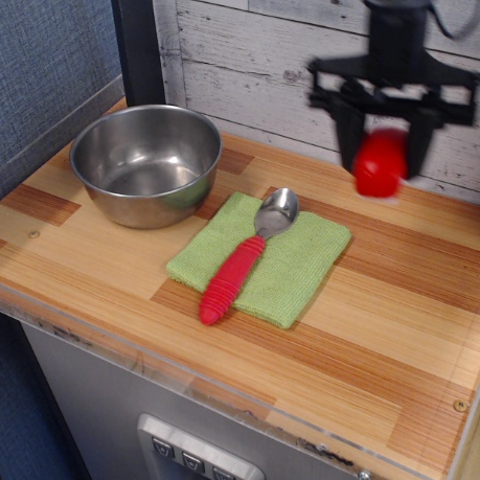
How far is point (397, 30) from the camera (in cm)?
34.5
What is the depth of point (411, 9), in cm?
33.0
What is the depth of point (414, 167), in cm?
39.2
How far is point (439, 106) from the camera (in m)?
0.373
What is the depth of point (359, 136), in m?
0.407
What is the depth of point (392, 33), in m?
0.347
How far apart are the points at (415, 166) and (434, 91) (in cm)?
4.6
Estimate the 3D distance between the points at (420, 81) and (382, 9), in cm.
4.9
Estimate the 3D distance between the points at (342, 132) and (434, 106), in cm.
5.8
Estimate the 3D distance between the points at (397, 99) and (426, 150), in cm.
3.5
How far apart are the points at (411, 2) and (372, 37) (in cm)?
3.0
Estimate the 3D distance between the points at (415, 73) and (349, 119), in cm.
4.6
